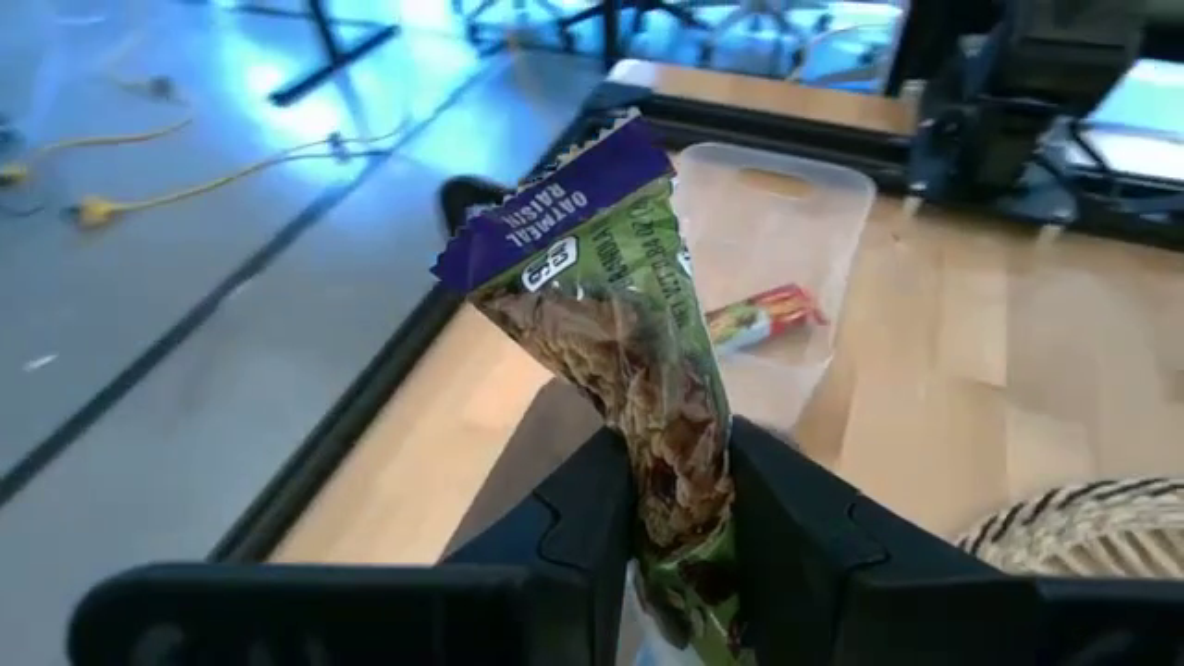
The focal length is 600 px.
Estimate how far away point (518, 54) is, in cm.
260.4
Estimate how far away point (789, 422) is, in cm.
37.5
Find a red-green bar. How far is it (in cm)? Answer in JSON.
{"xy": [759, 320], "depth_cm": 41.5}
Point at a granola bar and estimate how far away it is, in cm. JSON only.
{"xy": [611, 278], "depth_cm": 9.2}
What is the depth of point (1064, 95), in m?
0.417
